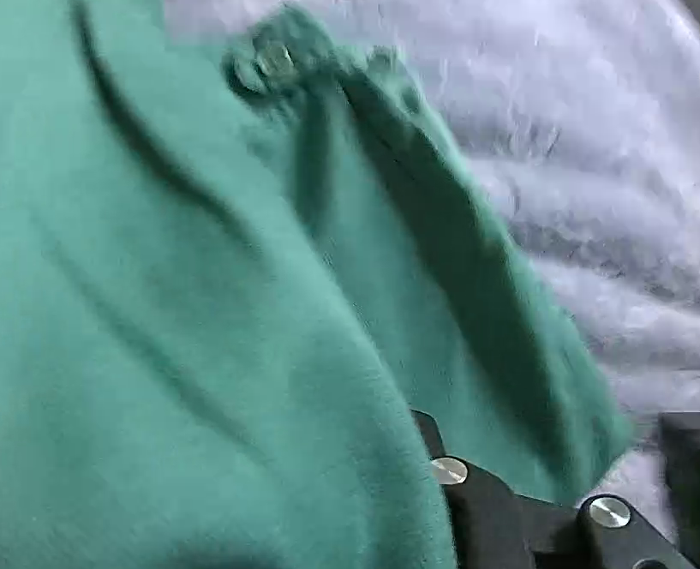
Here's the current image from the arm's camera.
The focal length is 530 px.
Depth to the surface at (490, 73), please. Answer in centimetres. 31.0
how far the surface at (490, 73) from the surface at (568, 36)
Answer in centimetres. 8.6
Compute the depth of the surface at (439, 16) in camera coordinates. Answer in centimetres. 31.3
